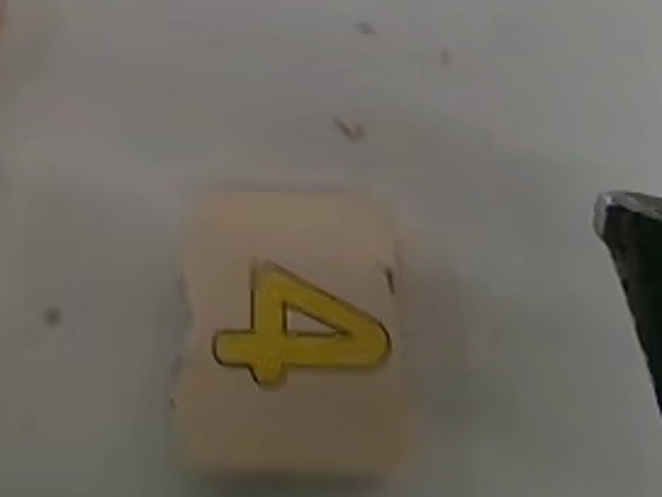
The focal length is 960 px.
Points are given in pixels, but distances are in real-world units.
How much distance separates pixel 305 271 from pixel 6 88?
0.051m

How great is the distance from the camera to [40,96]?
132mm

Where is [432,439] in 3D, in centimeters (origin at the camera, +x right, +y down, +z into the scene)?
(1.1, 2.2, 11.7)

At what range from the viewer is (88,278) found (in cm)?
12.1

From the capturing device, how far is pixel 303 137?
5.29 inches

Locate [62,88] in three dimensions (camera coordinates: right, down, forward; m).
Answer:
(-0.039, -0.023, 0.133)

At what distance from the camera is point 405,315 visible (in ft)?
0.409

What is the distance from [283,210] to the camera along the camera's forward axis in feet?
0.418

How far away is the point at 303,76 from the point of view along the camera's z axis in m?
0.139

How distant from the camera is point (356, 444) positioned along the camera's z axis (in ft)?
0.375

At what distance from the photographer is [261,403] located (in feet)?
0.376

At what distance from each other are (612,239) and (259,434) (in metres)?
0.045

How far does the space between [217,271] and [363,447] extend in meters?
0.028

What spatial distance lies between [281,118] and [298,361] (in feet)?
0.121

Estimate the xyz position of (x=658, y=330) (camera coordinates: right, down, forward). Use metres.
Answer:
(0.031, 0.008, 0.097)

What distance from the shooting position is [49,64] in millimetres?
134

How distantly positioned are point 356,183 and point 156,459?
4.6cm
